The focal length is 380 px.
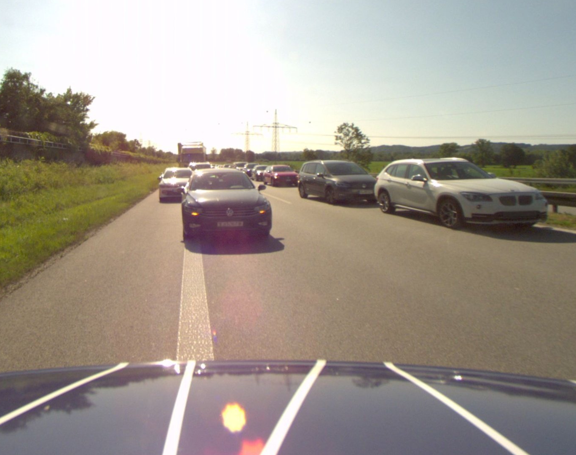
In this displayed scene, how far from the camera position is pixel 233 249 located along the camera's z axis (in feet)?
24.8

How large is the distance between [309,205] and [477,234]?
21.2 feet

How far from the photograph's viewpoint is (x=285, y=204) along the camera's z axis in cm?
1575

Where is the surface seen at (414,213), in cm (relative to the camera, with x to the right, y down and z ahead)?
(294, -42, 1063)

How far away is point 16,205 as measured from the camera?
10580 millimetres

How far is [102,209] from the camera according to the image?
1293 centimetres

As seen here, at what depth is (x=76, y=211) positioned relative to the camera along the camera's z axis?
1221cm

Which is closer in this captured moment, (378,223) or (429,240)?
(429,240)

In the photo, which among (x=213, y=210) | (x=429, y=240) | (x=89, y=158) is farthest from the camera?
(x=89, y=158)

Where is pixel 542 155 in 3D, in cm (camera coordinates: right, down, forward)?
(1650, -520, 3064)

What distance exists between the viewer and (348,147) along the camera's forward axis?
68260 mm

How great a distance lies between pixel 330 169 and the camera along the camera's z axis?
1790cm

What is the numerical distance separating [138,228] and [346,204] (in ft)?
28.2

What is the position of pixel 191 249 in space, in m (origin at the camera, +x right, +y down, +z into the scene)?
(-1.95, 0.45, 7.51)

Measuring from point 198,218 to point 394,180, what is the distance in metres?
6.33

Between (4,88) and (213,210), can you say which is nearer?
(213,210)

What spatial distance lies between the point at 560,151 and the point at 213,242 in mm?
30314

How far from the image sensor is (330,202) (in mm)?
14705

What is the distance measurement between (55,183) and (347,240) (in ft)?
44.8

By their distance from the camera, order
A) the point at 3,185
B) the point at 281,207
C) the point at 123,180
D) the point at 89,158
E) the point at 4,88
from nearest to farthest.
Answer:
the point at 3,185 → the point at 281,207 → the point at 4,88 → the point at 89,158 → the point at 123,180

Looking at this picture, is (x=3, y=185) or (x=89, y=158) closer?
(x=3, y=185)

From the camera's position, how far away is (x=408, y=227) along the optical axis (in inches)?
415

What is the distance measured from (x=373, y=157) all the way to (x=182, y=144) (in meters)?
37.4
